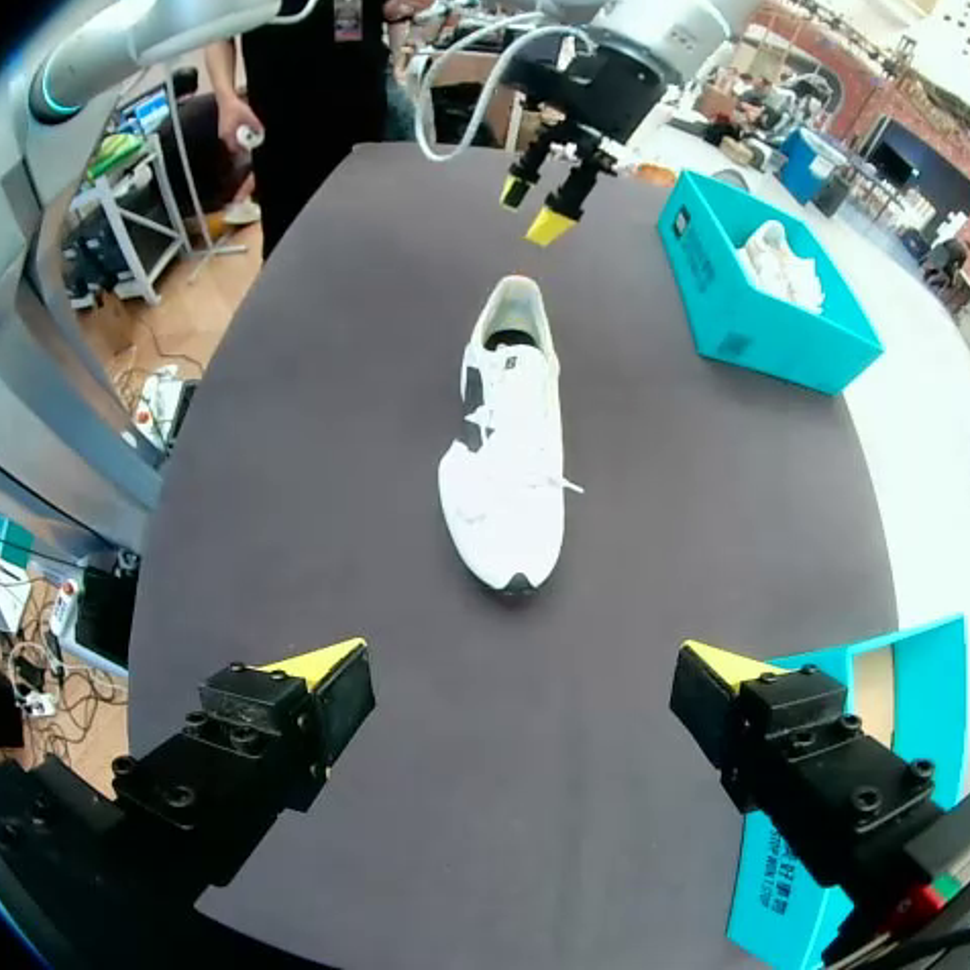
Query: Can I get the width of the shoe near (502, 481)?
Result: About 98 millimeters
